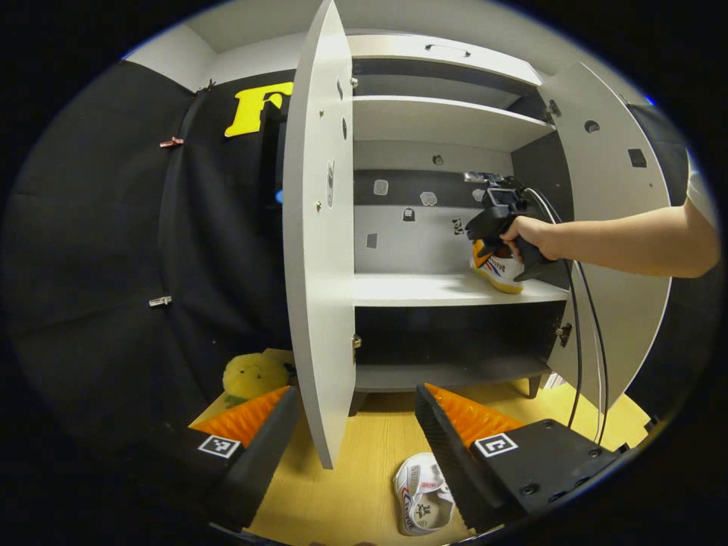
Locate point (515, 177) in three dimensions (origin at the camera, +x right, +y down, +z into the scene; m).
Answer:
(0.474, -0.341, 0.594)

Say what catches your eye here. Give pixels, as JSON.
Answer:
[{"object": "wood floor", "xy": [357, 485]}]

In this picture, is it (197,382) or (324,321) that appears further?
(197,382)

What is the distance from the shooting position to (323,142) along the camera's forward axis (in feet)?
0.592

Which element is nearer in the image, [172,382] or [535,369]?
[535,369]

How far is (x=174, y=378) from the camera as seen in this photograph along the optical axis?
0.679 m

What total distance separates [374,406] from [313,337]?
1.485 ft

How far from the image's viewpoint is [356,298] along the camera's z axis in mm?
417

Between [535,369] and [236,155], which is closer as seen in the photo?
[535,369]

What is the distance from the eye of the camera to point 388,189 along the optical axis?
2.121 ft

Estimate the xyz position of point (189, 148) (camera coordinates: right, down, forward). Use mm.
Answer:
(-754, -623, 710)

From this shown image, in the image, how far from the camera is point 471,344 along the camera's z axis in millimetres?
570

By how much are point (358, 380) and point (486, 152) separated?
787 millimetres

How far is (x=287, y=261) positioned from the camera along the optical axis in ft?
0.505

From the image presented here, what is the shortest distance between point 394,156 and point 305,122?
575 millimetres

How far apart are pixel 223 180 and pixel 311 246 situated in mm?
866

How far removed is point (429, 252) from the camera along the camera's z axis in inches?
26.35

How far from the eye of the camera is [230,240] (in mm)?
799
